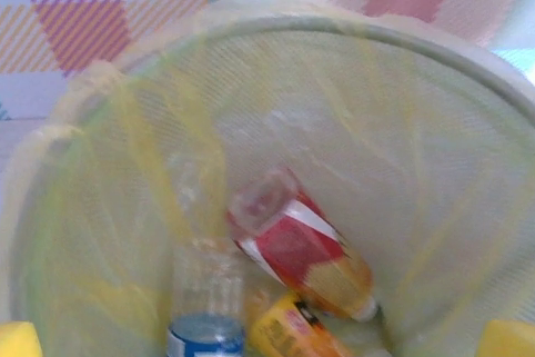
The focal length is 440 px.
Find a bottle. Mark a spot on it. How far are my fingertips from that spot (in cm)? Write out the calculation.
Where the fingertips would meet: pixel (258, 344), depth ≈ 9.3 cm
Bottle: pixel (205, 333), depth ≈ 34.2 cm
Ahead = object depth − fingertip depth = 34.2 − 9.3 = 24.9 cm
Right of the fingertips ≈ -3.9 cm
Down from the fingertips ≈ 8.5 cm
Total distance = √(ahead² + right² + down²) = √(24.9² + (-3.9)² + 8.5²) = 26.6 cm
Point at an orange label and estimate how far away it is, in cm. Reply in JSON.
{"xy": [289, 334], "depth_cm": 37.2}
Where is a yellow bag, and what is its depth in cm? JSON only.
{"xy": [476, 208], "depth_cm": 26.2}
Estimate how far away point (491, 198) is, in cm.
25.1
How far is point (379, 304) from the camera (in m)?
0.42
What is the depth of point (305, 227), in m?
0.32
